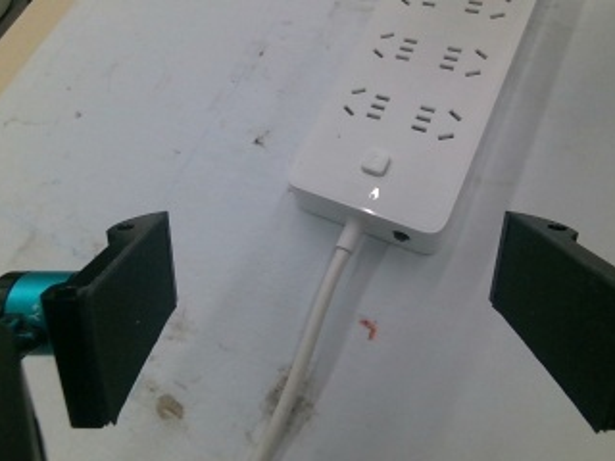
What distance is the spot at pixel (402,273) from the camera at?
approx. 8.6 in
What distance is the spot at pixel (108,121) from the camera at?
approx. 11.9 in
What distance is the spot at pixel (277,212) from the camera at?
approx. 9.7 in
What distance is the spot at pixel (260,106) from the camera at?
approx. 11.0 in
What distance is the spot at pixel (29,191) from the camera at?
approx. 11.6 in
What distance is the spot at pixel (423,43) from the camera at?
approx. 9.3 in
